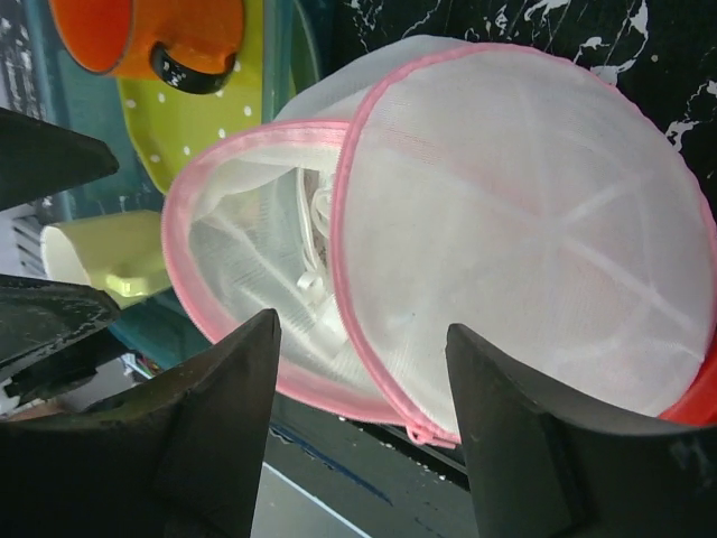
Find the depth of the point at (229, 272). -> About 0.205 m.
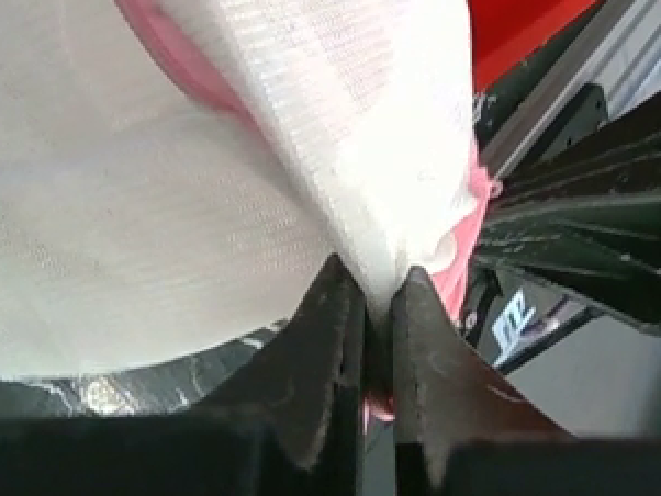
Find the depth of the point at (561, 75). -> About 0.542 m.
